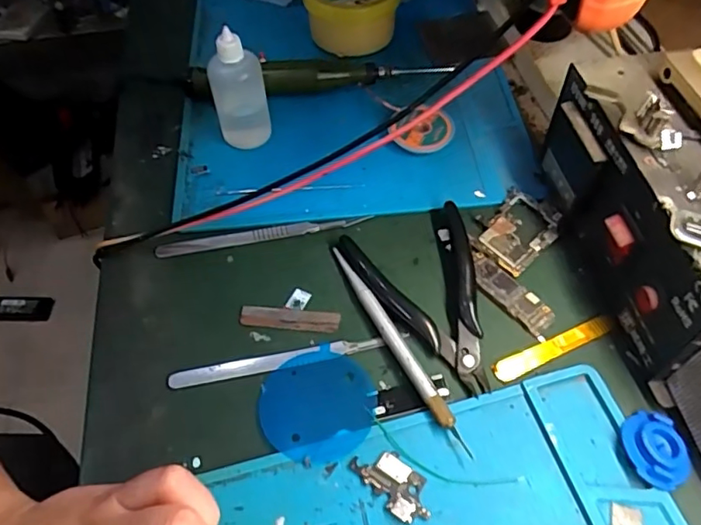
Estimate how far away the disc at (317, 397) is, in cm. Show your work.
Edges: (257, 402), (376, 402)
True size parallel to the image plane ≈ 6.2 cm
Size in the image = 376 - 257 = 119 px
Focal length ≈ 560 px
Distance = focal length · true size / size in the image = 560 · 6.2 / 119 = 29.2 cm
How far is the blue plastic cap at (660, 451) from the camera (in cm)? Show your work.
Edges: (631, 414), (675, 489)
True size parallel to the image plane ≈ 4.2 cm
Size in the image = √((675 - 631)² + (489 - 414)²) = 87 px
Distance = focal length · true size / size in the image = 560 · 4.2 / 87 = 27.0 cm
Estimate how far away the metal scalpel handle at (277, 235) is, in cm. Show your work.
Edges: (154, 253), (371, 217)
True size parallel to the image plane ≈ 14.1 cm
Size in the image = √((371 - 154)² + (253 - 217)²) = 220 px
Distance = focal length · true size / size in the image = 560 · 14.1 / 220 = 35.9 cm
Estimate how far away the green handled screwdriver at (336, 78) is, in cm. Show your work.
Edges: (186, 81), (452, 71)
True size parallel to the image plane ≈ 20.6 cm
Size in the image = √((452 - 186)² + (81 - 71)²) = 266 px
Distance = focal length · true size / size in the image = 560 · 20.6 / 266 = 43.4 cm
